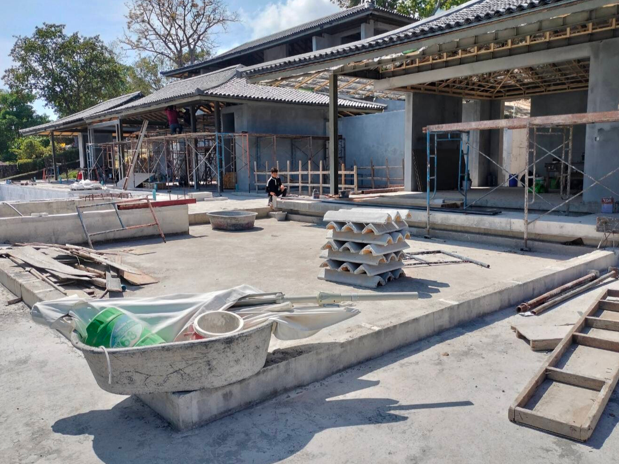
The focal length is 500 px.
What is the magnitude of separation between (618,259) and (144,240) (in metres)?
8.68

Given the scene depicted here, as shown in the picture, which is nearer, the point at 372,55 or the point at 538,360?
the point at 538,360

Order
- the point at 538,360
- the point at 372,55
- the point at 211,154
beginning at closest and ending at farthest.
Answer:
1. the point at 538,360
2. the point at 372,55
3. the point at 211,154

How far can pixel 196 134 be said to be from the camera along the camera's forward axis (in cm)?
1997

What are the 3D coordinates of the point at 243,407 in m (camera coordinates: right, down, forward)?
(-0.47, 1.26, 3.61)

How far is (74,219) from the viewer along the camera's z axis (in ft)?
32.4

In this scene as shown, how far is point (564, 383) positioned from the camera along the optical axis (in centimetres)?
385

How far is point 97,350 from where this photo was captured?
304 cm

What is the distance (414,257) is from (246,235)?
4.36 meters

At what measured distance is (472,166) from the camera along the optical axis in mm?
19516

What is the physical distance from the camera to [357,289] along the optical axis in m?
6.42

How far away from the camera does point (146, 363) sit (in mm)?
3096

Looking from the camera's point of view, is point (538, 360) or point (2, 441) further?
point (538, 360)

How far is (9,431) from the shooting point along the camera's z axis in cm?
332

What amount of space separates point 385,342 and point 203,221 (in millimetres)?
9467

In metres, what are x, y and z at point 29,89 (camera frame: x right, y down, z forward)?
(-21.07, -10.70, 37.83)

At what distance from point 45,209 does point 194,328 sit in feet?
39.5

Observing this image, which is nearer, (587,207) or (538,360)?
(538,360)

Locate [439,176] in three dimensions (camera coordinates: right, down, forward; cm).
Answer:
(430, -184, 1666)

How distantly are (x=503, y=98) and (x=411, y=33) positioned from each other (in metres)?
9.36

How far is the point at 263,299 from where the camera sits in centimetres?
405

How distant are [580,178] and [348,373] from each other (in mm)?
14412

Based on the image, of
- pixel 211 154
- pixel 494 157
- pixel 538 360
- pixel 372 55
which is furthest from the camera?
pixel 211 154
